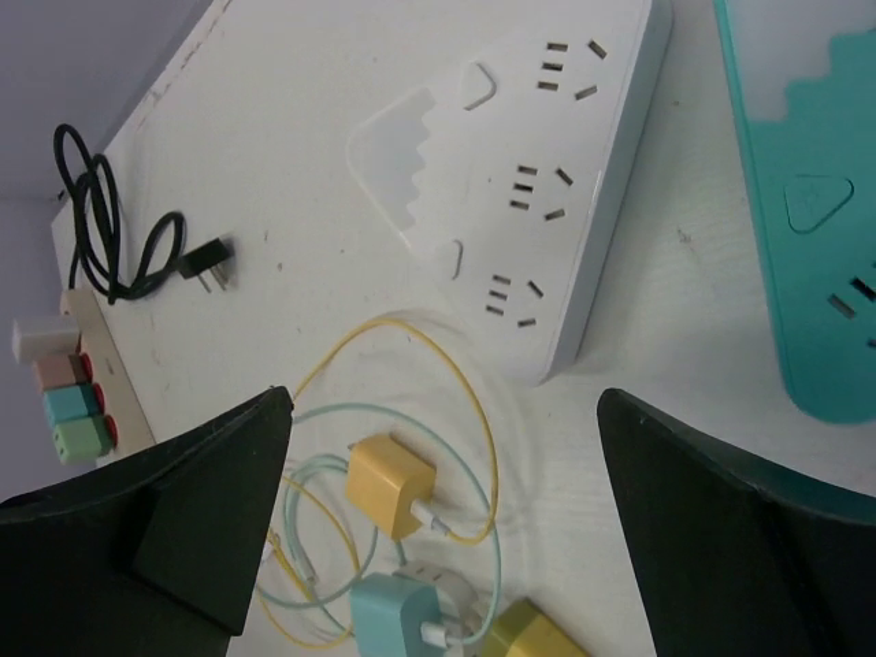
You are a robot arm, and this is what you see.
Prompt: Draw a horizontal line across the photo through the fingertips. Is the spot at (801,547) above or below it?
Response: In the photo, the spot at (801,547) is below the fingertips.

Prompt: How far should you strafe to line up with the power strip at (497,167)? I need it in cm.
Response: 1.9 centimeters to the right or so.

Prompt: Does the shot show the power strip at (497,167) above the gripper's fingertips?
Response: Yes.

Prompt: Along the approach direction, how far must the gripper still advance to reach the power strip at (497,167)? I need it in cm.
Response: 9.5 centimeters.

